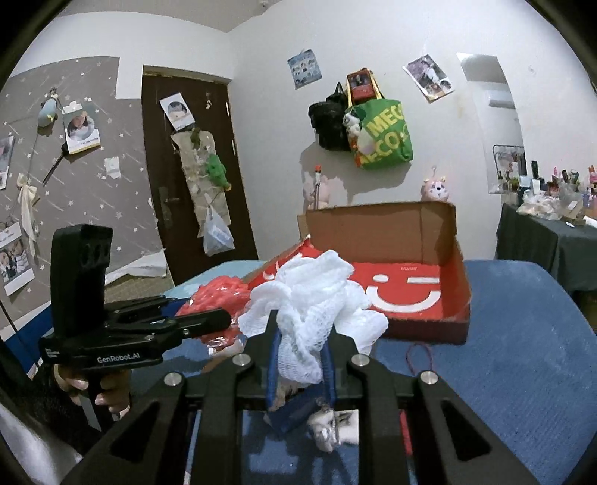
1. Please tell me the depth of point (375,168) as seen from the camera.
Around 114.3 cm.
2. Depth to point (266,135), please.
Around 149.9 cm.
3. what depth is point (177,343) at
Around 13.5 cm.
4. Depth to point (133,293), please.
Around 97.3 cm.
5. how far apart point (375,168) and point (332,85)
Around 63.1 cm.
